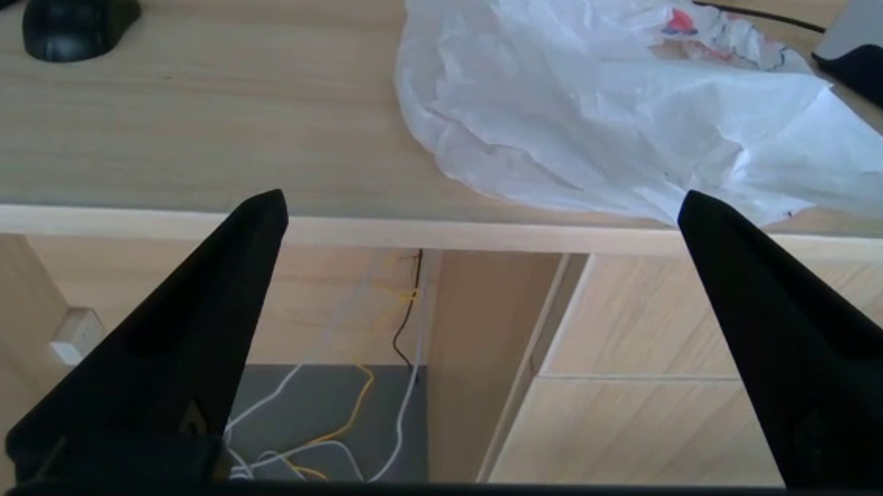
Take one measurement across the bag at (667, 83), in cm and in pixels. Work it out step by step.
Physical size ≈ 25.7 cm
Edge pixels: (397, 52), (844, 104)
Size in pixels = √((844 − 397)² + (104 − 52)²) = 450 px
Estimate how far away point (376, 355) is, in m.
1.220
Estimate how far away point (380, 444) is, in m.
1.122
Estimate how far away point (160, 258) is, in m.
0.968
